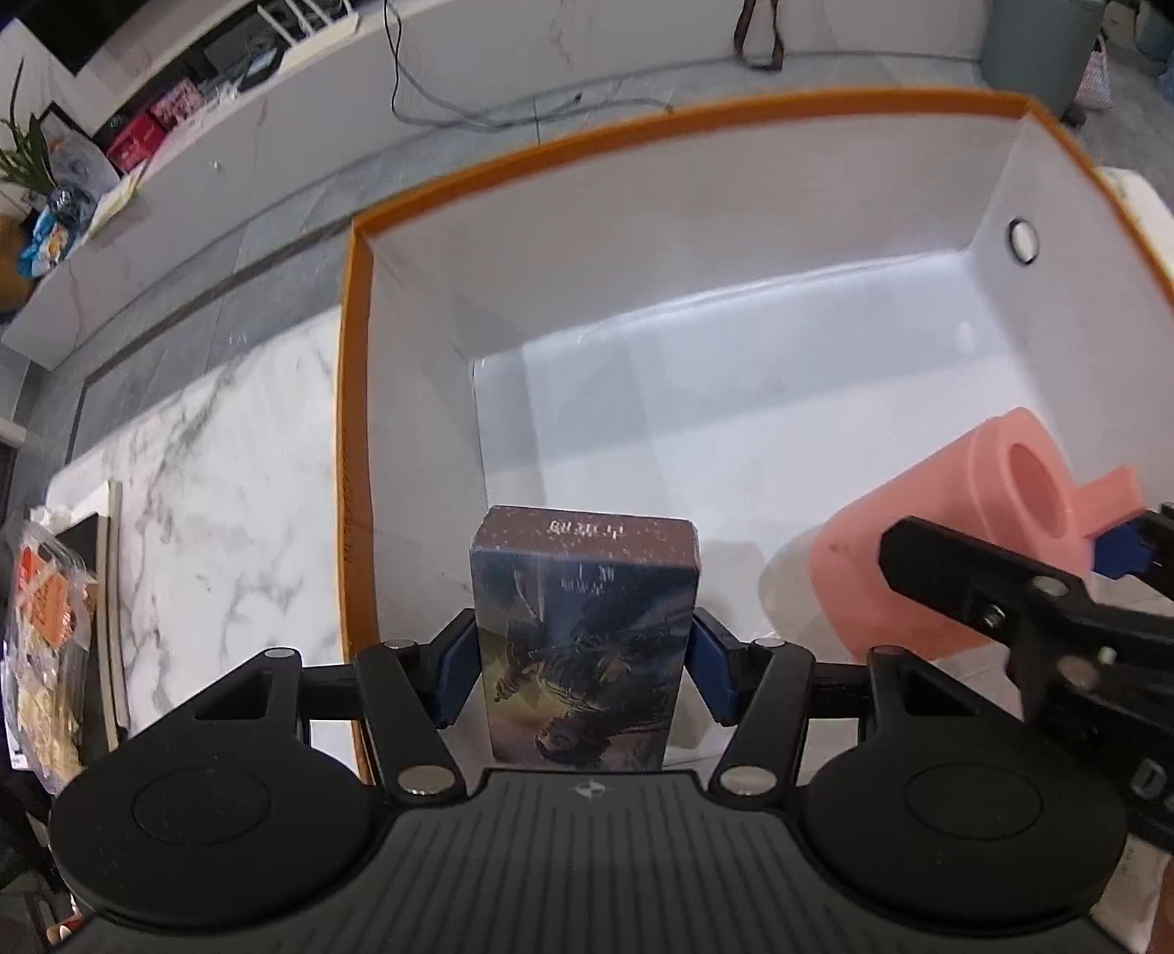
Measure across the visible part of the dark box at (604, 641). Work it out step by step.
Real span ≈ 4.7 cm
Edges: (477, 633), (686, 647)
Apparent span = √((686 − 477)² + (647 − 633)²) = 209 px
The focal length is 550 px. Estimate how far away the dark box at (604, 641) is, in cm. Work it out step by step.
Distance from the camera = focal length × real span ÷ apparent span = 550 × 4.7 ÷ 209 = 12.4 cm
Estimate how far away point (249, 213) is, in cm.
104.6
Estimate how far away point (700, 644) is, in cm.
12.1
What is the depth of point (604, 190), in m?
0.180
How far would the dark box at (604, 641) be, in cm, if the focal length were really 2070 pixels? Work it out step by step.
Distance from the camera = focal length × real span ÷ apparent span = 2070 × 4.7 ÷ 209 = 46.6 cm
